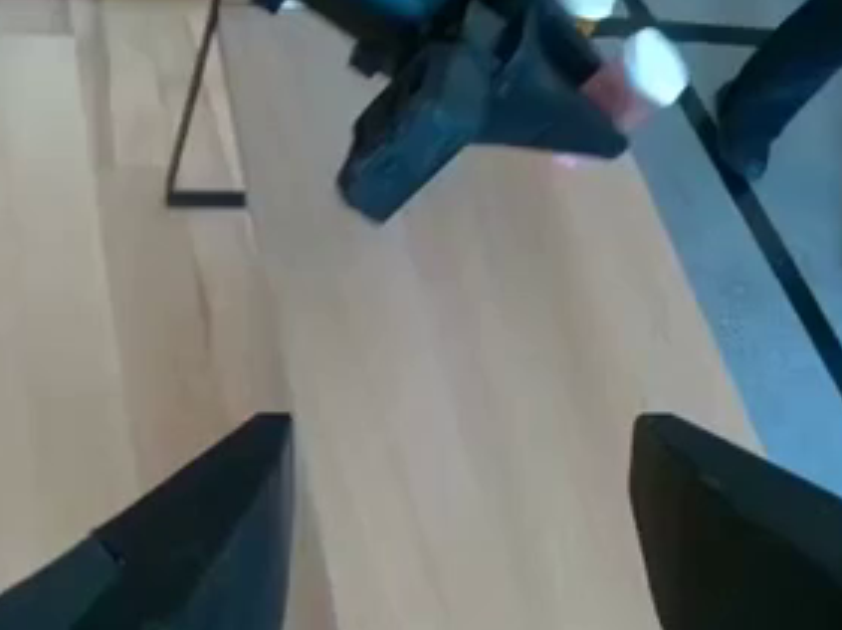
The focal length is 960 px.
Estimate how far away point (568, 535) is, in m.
0.35
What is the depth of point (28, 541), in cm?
43.5
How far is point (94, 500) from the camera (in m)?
0.46
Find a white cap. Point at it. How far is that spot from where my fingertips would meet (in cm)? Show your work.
Where the fingertips would meet: pixel (452, 470), depth ≈ 10.9 cm
White cap: pixel (655, 70), depth ≈ 34.9 cm
Forward = object depth - fingertip depth = 34.9 - 10.9 = 24.0 cm
Right of the fingertips ≈ 9.8 cm
Down from the fingertips ≈ -10.5 cm
Straight-line distance = √(forward² + right² + down²) = √(24.0² + 9.8² + (-10.5)²) = 28.0 cm
